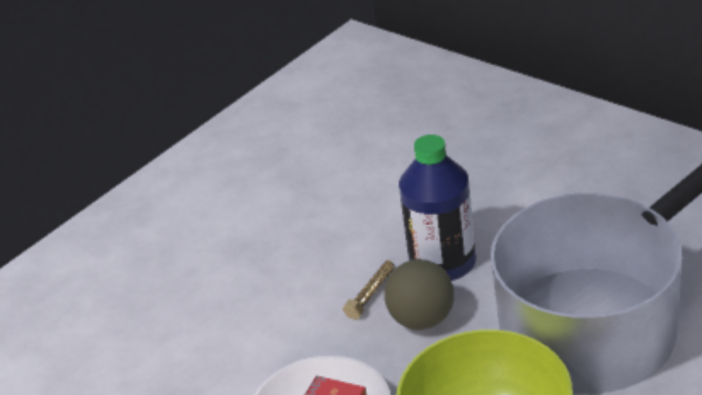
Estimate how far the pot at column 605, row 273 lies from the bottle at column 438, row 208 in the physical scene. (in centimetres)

A string stretched from the bottle at column 438, row 208 to the pot at column 605, row 273 would measure 18 centimetres.

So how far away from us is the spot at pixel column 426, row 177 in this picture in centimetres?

Looking through the camera, the spot at pixel column 426, row 177 is about 124 centimetres away.

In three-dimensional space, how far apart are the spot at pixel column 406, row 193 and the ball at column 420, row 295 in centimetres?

The segment joining the spot at pixel column 406, row 193 and the ball at column 420, row 295 has a length of 10 centimetres.

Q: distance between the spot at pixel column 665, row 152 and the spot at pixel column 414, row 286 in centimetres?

The real-world distance between the spot at pixel column 665, row 152 and the spot at pixel column 414, row 286 is approximately 38 centimetres.

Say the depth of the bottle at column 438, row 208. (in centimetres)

Relative to the camera, the bottle at column 438, row 208 sits at a depth of 124 centimetres.

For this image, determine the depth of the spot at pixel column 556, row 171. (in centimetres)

The camera is separated from the spot at pixel column 556, row 171 by 142 centimetres.

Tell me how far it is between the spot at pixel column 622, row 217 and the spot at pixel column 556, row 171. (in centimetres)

The direct distance between the spot at pixel column 622, row 217 and the spot at pixel column 556, row 171 works out to 20 centimetres.

